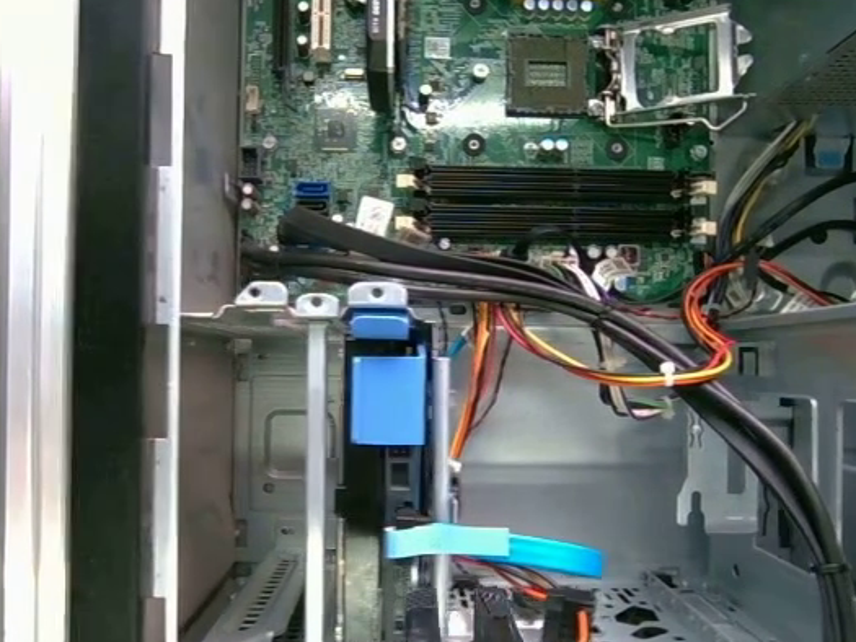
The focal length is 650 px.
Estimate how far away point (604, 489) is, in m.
0.354
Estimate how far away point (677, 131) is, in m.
0.331
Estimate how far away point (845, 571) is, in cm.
21.5
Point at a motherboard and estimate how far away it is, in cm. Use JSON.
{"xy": [421, 105], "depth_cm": 33.5}
